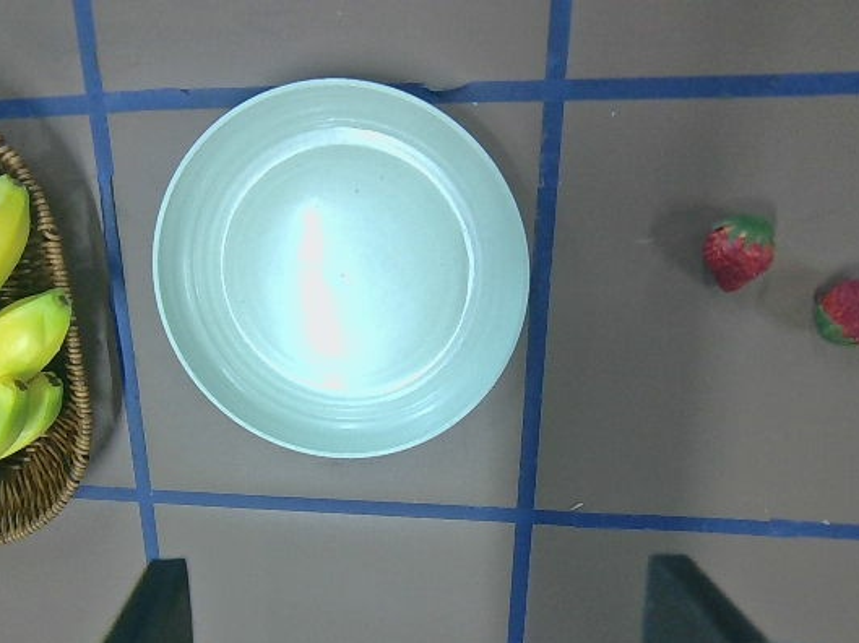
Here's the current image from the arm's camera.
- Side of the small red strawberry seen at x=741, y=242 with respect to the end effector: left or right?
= right
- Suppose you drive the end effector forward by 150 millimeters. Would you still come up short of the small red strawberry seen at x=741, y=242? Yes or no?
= yes
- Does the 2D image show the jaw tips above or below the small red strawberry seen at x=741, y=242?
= below
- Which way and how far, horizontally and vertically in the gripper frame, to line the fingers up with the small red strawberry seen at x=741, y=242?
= right: 162 millimeters / up: 64 millimeters
